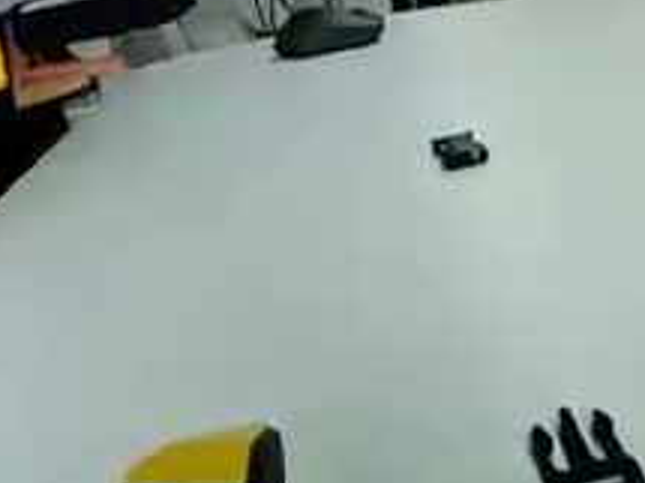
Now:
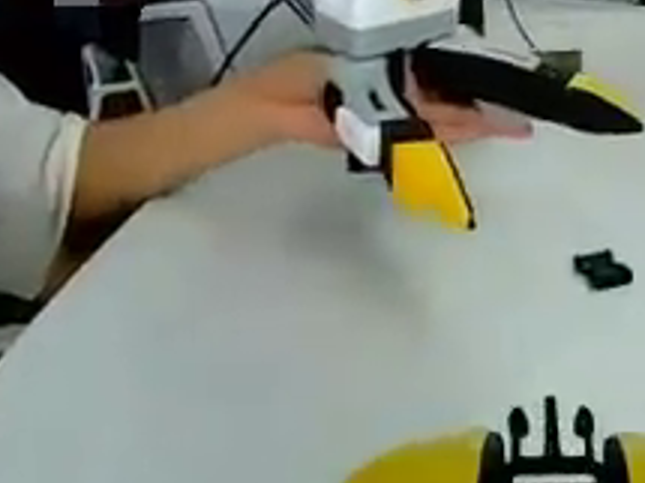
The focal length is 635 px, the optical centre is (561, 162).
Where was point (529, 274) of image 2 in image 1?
[388, 167]
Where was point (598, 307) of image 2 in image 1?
[447, 194]
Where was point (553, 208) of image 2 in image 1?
[432, 103]
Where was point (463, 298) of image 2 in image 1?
[318, 195]
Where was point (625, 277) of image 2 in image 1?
[482, 155]
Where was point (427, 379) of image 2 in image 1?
[263, 274]
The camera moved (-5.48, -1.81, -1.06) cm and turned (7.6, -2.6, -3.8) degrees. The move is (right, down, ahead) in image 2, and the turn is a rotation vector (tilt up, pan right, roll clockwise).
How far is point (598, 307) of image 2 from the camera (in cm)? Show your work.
Same point in image 1: (447, 194)
Lens distortion: small
With the camera's turn undone = (447, 194) rotated by (-7.6, 2.6, 3.8) degrees = (470, 272)
Parallax in x = 470 - 598 = -128 px
Pixels from centre = 470 - 561 = -91 px
Depth = (focal length · move right - pixels from centre · move ahead) / parallax = (635 · (-5.48) - (-91) · (-1.06)) / (-128) = (-3479.8 - 96.46) / (-128) = -3576.26 / (-128) = 27.9 cm
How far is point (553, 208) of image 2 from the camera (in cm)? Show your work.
Same point in image 1: (432, 103)
Lens distortion: small
With the camera's turn undone = (432, 103) rotated by (-7.6, 2.6, 3.8) degrees = (464, 180)
Parallax in x = 464 - 553 = -89 px
Pixels from centre = 464 - 561 = -97 px
Depth = (focal length · move right - pixels from centre · move ahead) / parallax = (635 · (-5.48) - (-97) · (-1.06)) / (-89) = (-3479.8 - 102.82) / (-89) = -3582.62 / (-89) = 40.3 cm
